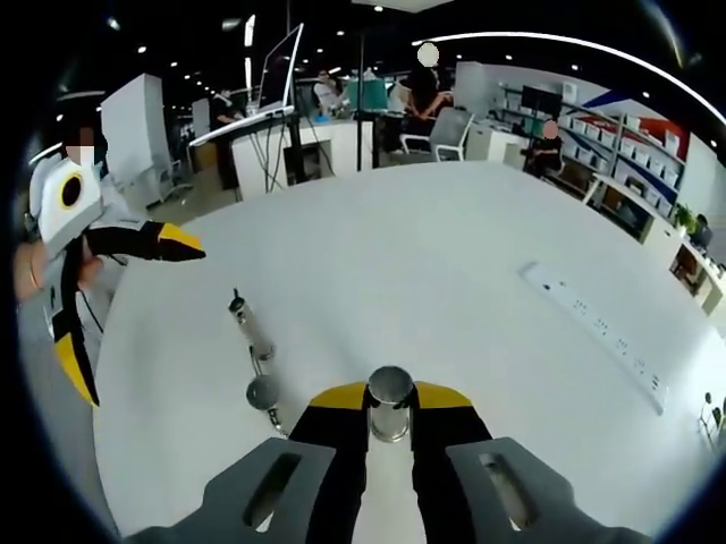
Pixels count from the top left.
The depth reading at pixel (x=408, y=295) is 240 mm.
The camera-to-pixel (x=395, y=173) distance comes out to 544 mm.
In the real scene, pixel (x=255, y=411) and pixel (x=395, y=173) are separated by 549 mm, point to point.
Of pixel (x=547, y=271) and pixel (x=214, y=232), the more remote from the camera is pixel (x=214, y=232).
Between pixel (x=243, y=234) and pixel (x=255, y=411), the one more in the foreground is pixel (x=255, y=411).
